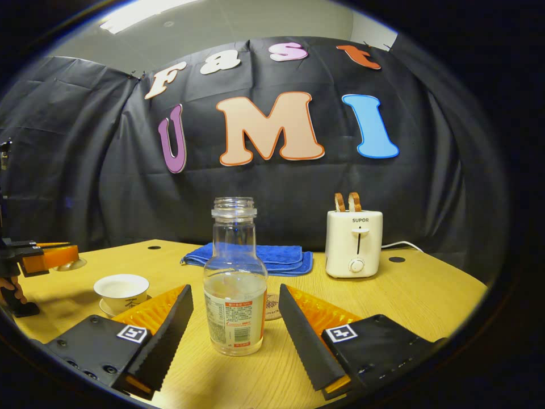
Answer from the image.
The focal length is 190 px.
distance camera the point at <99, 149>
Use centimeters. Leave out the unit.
66.0

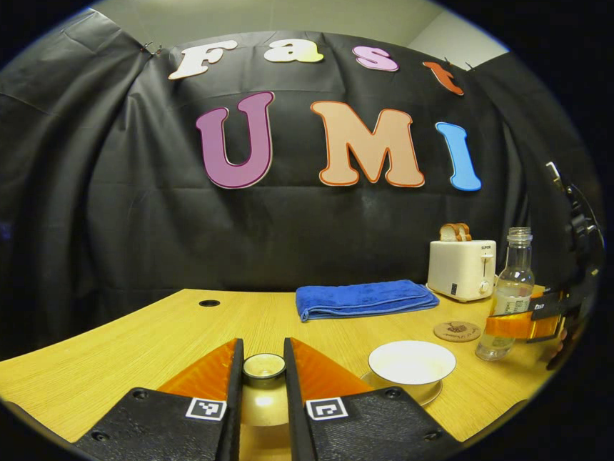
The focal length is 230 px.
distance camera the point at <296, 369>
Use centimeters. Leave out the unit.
9.9

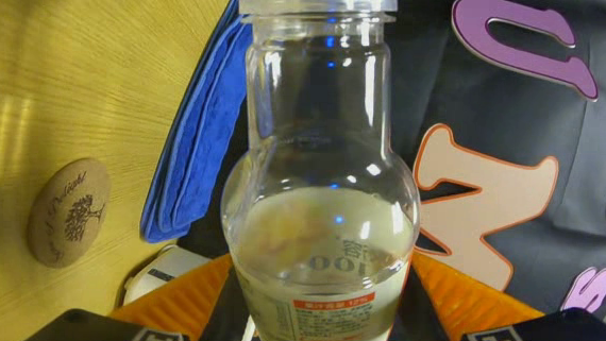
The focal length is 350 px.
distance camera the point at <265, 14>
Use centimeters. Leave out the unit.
7.2

